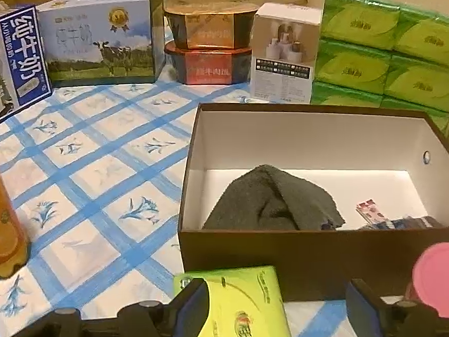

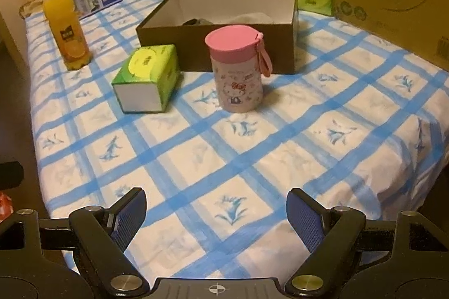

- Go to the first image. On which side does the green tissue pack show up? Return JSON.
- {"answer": "right"}
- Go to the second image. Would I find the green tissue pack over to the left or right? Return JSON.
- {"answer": "left"}
